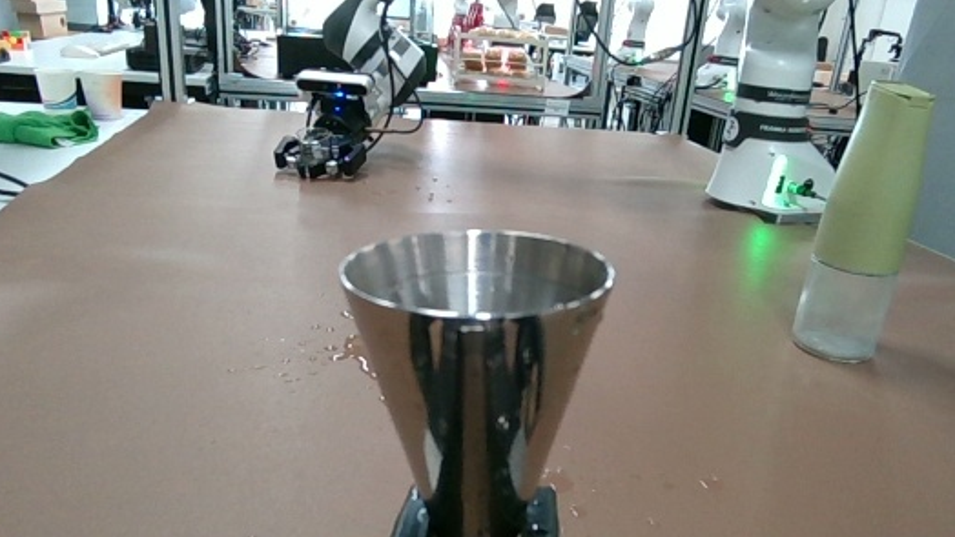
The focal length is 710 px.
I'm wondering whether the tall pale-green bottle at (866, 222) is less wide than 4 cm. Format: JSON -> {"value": false}
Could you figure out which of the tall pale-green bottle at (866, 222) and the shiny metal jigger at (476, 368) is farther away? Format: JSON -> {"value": "tall pale-green bottle"}
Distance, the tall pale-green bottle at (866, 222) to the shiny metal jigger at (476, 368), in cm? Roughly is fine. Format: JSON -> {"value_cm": 55}
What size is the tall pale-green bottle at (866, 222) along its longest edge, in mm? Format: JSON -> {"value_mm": 237}
